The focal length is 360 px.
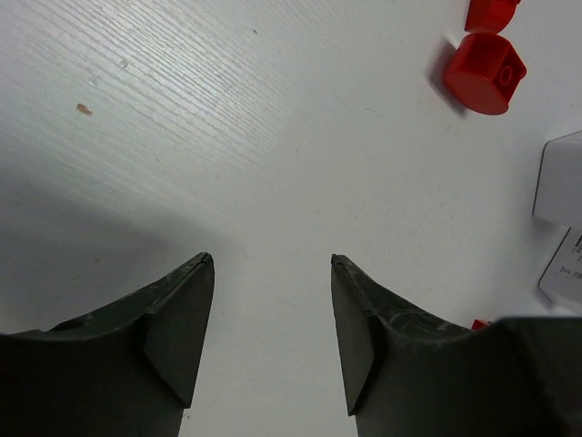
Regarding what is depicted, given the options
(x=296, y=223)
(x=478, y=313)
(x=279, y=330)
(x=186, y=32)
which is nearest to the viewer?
(x=186, y=32)

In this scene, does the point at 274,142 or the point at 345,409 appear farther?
the point at 345,409

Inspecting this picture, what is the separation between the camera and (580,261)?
463 millimetres

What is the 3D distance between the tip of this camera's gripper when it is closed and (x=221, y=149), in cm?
9.2

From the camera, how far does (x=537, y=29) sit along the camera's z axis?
33.0 cm

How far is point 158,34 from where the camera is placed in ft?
0.587

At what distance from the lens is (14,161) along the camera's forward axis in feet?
0.539

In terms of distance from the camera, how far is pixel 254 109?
216mm

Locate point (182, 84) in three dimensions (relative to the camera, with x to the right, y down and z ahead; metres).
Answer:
(-0.055, -0.074, 0.191)

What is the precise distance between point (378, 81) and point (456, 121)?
3.93 inches

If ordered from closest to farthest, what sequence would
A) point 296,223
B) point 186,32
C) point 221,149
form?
point 186,32
point 221,149
point 296,223

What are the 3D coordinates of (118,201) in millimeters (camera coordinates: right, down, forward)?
(-89, -11, 192)

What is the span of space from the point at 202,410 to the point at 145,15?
0.255 m

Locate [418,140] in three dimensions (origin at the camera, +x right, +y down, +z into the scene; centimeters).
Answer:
(11.1, -6.7, 29.3)

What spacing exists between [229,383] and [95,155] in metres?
0.185

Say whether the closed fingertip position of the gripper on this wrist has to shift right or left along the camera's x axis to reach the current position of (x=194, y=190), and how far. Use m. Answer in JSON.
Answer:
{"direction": "left", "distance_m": 0.048}

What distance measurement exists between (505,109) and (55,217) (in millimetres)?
315

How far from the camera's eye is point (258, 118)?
0.219 m

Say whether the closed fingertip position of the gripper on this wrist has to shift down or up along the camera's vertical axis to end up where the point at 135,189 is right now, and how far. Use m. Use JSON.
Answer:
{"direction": "up", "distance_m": 0.034}

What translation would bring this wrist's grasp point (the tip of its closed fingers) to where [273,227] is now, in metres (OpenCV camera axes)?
(-0.002, -0.013, 0.097)

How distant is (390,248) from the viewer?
1.031ft

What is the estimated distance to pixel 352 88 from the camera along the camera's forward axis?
0.246m

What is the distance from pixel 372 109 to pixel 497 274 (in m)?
0.291

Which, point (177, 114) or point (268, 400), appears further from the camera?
point (268, 400)

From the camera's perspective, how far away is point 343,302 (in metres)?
0.115

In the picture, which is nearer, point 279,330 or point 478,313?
point 279,330
